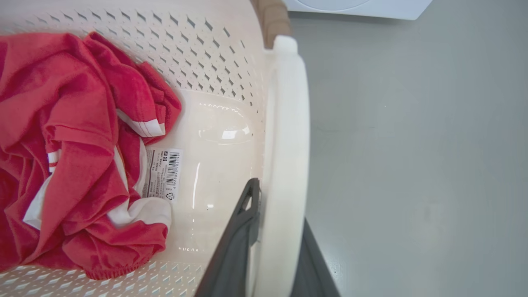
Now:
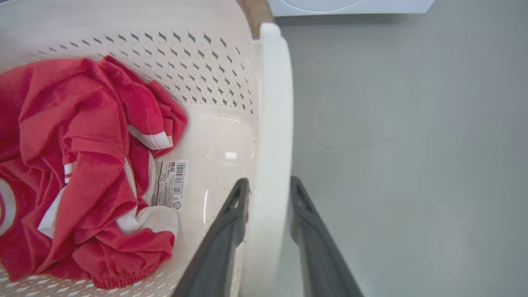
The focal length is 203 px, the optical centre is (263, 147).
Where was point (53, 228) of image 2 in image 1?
[39, 221]
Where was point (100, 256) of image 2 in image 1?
[92, 250]
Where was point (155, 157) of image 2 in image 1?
[146, 145]
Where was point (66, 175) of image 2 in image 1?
[50, 163]
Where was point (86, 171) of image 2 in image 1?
[72, 163]
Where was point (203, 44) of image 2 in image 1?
[203, 31]
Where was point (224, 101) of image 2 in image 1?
[222, 90]
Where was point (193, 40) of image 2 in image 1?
[192, 26]
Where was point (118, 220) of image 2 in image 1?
[109, 213]
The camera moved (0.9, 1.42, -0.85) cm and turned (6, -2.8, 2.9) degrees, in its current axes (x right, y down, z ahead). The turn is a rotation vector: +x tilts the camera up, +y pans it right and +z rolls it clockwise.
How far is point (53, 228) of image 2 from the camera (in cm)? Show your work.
In image 1: (39, 221)
Lens distortion: too large to triangulate
Depth by eye ≈ 16.0 cm
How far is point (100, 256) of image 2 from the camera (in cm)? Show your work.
In image 1: (92, 250)
Lens distortion: too large to triangulate
Depth by eye ≈ 15.9 cm
